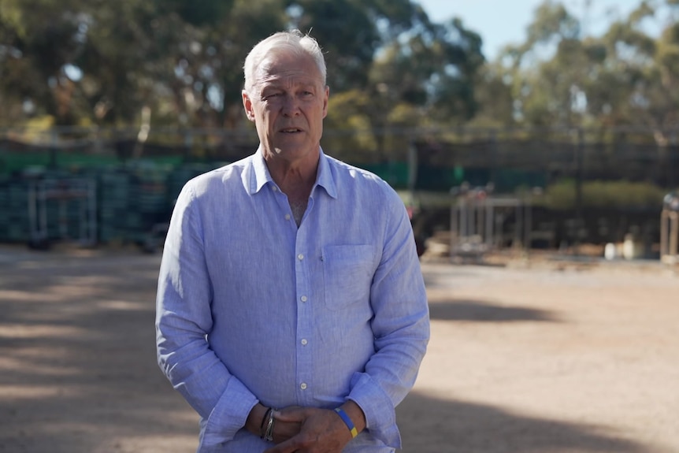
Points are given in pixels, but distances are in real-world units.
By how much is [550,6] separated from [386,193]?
57.7 metres

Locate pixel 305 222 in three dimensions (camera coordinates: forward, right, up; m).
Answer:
(2.56, -0.09, 0.01)

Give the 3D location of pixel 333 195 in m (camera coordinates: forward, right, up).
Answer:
(2.61, -0.02, 0.09)

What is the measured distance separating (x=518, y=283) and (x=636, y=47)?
139 ft

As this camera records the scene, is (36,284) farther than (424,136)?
No

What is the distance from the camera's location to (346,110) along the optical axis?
1393 inches

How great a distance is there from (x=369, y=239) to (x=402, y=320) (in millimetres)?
257

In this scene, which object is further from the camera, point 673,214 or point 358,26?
point 358,26

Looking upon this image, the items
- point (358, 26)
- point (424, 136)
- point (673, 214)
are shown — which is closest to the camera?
point (673, 214)

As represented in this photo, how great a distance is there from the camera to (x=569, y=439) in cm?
575

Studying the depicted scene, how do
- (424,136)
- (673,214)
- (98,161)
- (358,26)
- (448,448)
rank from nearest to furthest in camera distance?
1. (448,448)
2. (673,214)
3. (98,161)
4. (424,136)
5. (358,26)

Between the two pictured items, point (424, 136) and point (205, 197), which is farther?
point (424, 136)

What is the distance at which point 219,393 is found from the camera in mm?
2508

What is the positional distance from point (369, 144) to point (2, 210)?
41.5 feet

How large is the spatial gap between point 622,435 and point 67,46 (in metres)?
30.6

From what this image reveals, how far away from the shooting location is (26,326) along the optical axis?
972cm

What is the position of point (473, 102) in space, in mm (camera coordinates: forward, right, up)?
(45156, 6468, 5993)

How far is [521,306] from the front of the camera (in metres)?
11.7

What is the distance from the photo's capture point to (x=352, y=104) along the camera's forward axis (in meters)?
36.3

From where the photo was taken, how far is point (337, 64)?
40.8 meters

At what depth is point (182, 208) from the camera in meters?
2.61

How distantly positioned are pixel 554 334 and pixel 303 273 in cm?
746

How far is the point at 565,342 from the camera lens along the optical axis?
911 cm
